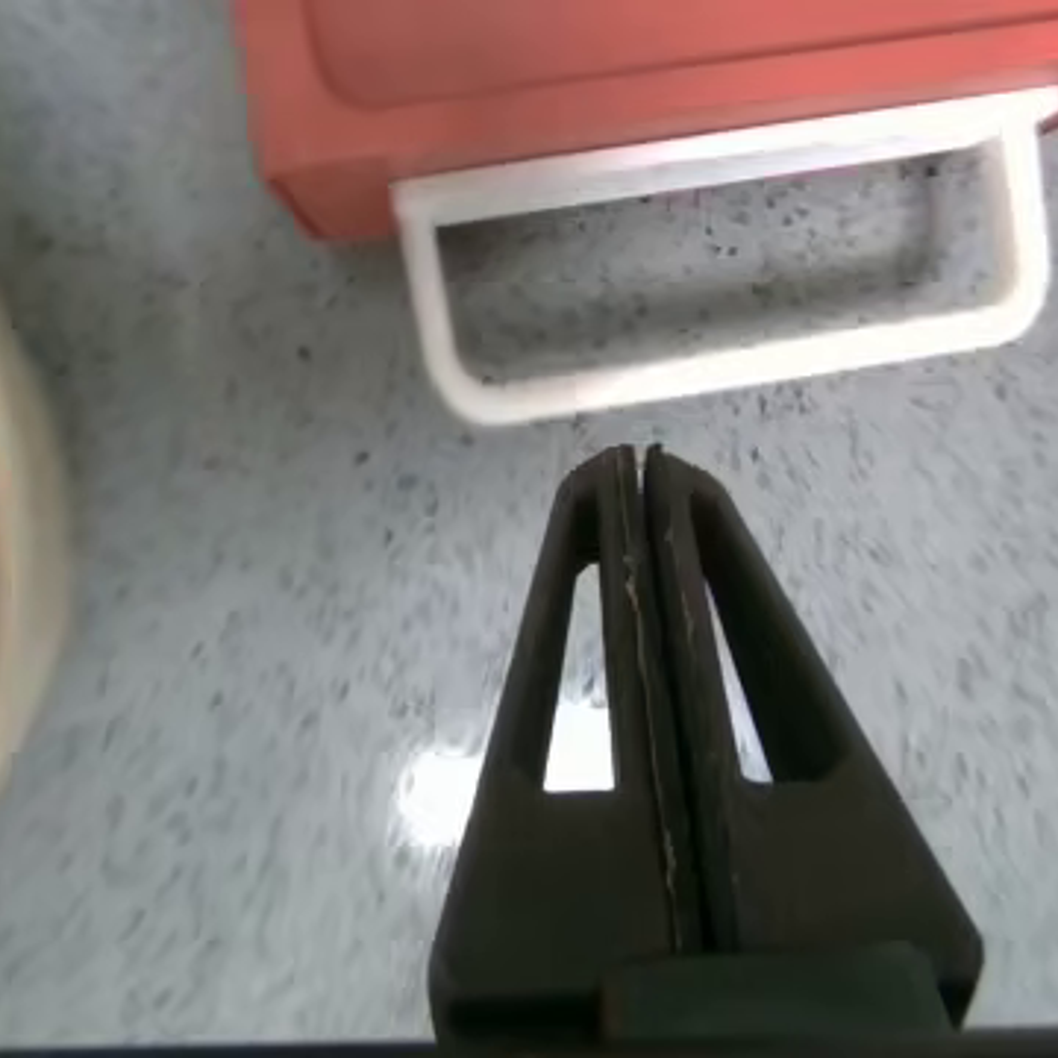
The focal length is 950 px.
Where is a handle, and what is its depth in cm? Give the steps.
Pixel: (991, 121)
Edge pixels: (415, 307), (1043, 214)
Apparent size = √((1043 − 415)² + (307 − 214)²) = 635 px
True size ≈ 14.8 cm
Distance from the camera = focal length × true size / apparent size = 950 × 14.8 / 635 = 22.1 cm
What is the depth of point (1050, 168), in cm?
26.7
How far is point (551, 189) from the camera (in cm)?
20.6
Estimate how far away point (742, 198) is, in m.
0.26
